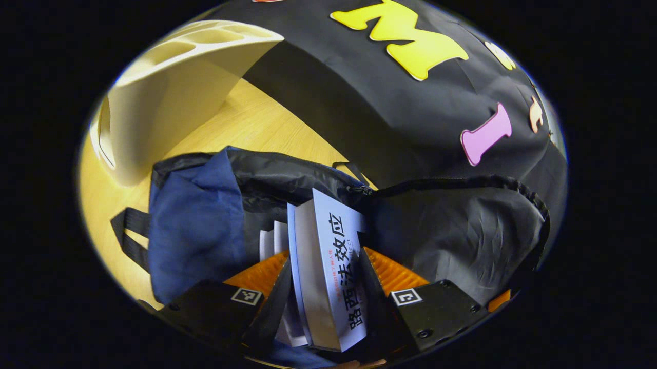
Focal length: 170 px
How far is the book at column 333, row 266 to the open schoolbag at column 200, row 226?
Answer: approx 4.7 in
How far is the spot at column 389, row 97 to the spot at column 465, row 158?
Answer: approx 13.8 in
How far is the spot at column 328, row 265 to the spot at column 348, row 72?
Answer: approx 16.9 in
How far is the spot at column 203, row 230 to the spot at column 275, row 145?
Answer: approx 9.4 in
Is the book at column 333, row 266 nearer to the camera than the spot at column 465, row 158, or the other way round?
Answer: The book at column 333, row 266 sits closer.
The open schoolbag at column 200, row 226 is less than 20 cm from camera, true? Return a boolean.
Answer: true
